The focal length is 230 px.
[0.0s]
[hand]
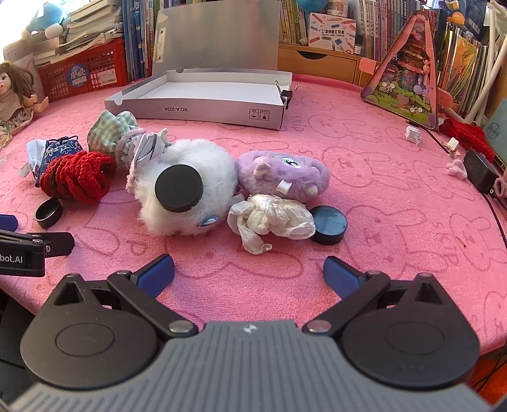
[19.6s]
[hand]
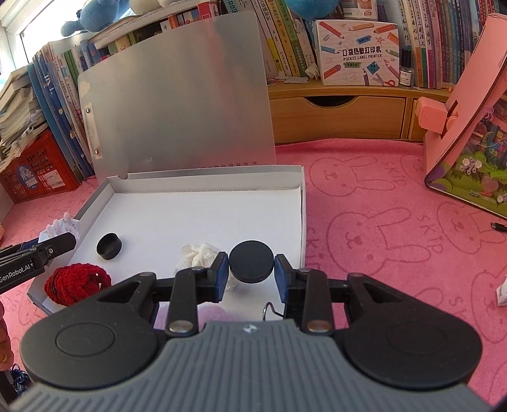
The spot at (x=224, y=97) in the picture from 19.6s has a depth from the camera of 281 mm.
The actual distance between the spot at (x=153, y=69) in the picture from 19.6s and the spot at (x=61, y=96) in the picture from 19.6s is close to 201 mm.
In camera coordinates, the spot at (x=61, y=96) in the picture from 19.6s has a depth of 286 mm.
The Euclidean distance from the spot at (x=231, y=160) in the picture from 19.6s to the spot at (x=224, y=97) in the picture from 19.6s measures 86 mm.
